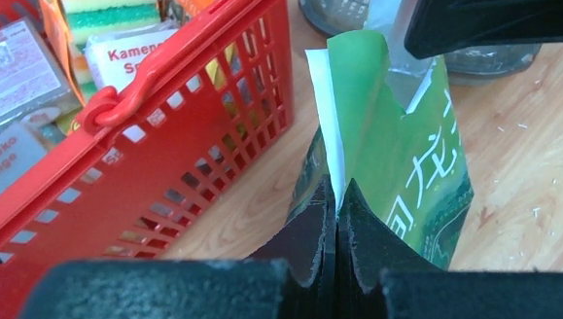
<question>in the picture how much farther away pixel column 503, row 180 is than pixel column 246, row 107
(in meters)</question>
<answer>0.053</answer>
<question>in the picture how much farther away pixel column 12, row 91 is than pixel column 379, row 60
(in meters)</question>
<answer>0.258</answer>
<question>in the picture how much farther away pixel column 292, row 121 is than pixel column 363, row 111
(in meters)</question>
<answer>0.305</answer>
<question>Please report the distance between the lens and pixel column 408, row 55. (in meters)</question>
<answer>0.189</answer>
